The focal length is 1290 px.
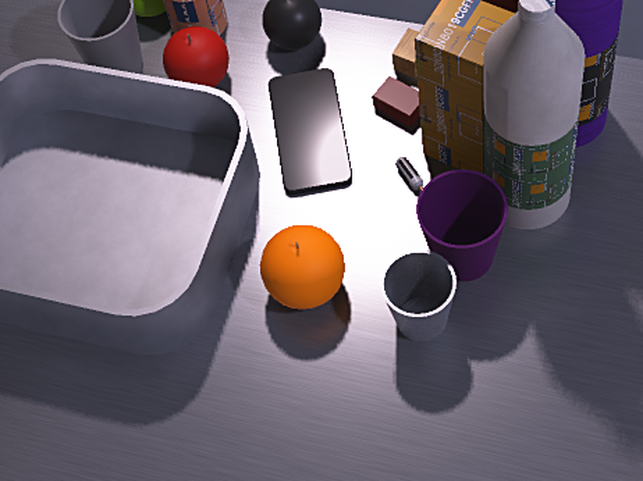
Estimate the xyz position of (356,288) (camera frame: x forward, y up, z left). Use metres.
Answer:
(1.297, -0.048, -0.036)

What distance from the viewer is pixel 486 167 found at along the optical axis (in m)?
1.265

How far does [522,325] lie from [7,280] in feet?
1.728

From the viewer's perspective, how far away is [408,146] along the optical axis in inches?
54.03

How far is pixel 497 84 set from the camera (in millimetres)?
1118

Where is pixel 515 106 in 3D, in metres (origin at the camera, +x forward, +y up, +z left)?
(1.127, 0.117, -0.170)

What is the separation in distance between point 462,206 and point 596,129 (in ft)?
0.576

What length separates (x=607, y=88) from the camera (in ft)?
4.226

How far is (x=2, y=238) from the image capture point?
1.367 metres

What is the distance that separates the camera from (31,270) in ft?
4.409

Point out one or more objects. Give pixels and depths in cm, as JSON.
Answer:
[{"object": "screwdriver", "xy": [409, 173], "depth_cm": 133.9}, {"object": "phone", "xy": [309, 131], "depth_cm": 138.5}, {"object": "bottle", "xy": [532, 109], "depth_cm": 112.4}, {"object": "ball", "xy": [291, 20], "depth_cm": 139.8}]

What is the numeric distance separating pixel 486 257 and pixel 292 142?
263 millimetres

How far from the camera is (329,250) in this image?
124.4 cm

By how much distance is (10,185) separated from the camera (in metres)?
1.399
